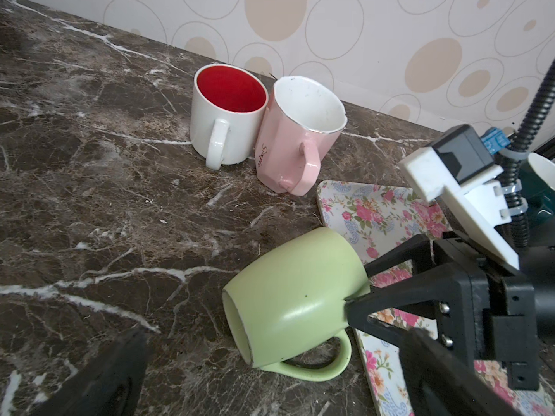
**sideways offset the pink mug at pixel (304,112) vs gripper
Round it. Tell me briefly.**
Approximately 4 centimeters right.

**Need to know: does aligning with the flowered tray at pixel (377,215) require a leftward move of the jaws?**
no

**Tell me how much farther the gripper must advance to line up with the flowered tray. Round it. Tell me briefly.**
25 centimeters along the approach axis.

**how far do I still have to push forward to be even with the pink mug
Round it. Tell me briefly.**
26 centimeters along the approach axis.

